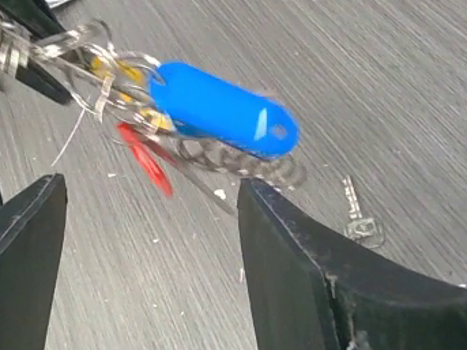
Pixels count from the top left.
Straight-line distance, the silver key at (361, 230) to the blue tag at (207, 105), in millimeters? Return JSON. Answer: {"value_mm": 236}
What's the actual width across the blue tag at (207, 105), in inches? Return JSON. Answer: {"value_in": 0.7}
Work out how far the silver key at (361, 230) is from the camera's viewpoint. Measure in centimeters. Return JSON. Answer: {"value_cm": 35.1}
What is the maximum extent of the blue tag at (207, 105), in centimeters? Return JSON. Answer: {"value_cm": 4.9}
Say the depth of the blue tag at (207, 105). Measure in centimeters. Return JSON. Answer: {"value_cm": 16.2}
